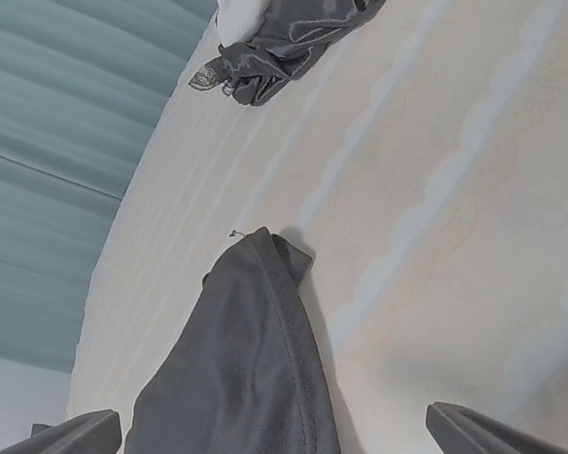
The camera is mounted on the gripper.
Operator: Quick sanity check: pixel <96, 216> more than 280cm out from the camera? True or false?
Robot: false
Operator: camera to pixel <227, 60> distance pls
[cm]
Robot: 33.9cm
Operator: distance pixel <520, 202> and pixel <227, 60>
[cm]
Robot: 32.0cm
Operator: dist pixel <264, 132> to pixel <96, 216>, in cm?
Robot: 169.3cm
